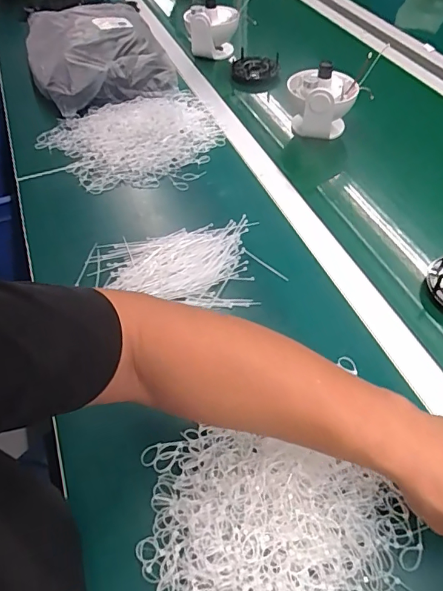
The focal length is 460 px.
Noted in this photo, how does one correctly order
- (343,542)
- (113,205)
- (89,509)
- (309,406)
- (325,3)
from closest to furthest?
(309,406), (343,542), (89,509), (113,205), (325,3)

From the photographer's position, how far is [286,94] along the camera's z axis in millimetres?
905

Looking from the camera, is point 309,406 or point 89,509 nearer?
point 309,406

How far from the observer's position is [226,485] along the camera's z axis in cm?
40.9

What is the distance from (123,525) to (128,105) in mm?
703

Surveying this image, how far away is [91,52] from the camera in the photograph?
878 millimetres

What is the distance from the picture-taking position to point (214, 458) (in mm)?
430

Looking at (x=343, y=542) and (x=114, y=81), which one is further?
(x=114, y=81)

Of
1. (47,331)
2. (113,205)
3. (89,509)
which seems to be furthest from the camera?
(113,205)

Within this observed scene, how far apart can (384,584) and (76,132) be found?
0.768m

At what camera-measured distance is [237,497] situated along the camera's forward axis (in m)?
0.398

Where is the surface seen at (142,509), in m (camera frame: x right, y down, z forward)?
(-0.068, 0.185, 0.423)

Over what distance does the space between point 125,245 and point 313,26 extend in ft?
2.430

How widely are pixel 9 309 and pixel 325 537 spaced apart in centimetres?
29.4

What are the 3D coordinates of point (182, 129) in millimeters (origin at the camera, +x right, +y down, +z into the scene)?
(-67, -292, 791)

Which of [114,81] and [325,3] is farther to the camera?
[325,3]

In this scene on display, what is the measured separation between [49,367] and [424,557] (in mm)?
336

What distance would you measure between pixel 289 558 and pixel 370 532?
74 mm

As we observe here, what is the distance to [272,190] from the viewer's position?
0.738m

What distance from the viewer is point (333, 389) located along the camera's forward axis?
341mm

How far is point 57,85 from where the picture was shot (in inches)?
32.40

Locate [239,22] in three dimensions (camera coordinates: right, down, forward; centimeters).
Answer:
(4.0, -60.8, 98.3)

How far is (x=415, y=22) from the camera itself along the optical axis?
1297mm
